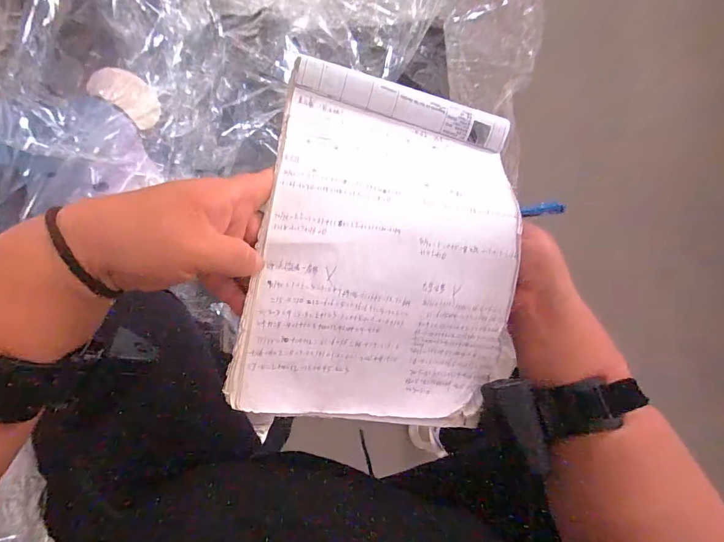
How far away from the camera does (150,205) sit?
19.6 cm

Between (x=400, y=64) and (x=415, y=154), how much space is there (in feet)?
1.375

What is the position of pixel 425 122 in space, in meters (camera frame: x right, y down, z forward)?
(0.060, -0.142, 0.354)

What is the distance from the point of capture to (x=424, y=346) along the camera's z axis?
297 mm

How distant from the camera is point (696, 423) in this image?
1.042 metres

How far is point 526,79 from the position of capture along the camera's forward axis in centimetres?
82.7

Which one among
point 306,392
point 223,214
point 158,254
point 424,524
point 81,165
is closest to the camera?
point 158,254

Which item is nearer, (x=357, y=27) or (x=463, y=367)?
(x=463, y=367)

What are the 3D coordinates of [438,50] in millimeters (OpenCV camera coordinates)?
(159, -457, 770)

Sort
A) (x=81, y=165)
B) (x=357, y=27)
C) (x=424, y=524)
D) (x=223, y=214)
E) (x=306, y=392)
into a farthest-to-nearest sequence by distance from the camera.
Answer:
1. (x=357, y=27)
2. (x=81, y=165)
3. (x=424, y=524)
4. (x=306, y=392)
5. (x=223, y=214)

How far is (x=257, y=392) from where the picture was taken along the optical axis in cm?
25.7

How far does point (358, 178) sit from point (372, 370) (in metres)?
0.150

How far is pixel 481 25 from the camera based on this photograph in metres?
0.818

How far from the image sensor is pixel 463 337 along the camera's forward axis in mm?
306

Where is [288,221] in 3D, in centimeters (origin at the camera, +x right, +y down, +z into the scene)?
(-5.3, -3.6, 26.7)

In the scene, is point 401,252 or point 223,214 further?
point 401,252

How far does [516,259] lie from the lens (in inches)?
12.19

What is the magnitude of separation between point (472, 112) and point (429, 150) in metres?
0.061

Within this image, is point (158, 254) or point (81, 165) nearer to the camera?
point (158, 254)

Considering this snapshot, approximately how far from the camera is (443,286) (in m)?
0.294

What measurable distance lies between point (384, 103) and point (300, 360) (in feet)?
0.785

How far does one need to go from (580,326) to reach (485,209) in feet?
0.403

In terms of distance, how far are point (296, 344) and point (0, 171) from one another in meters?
0.464
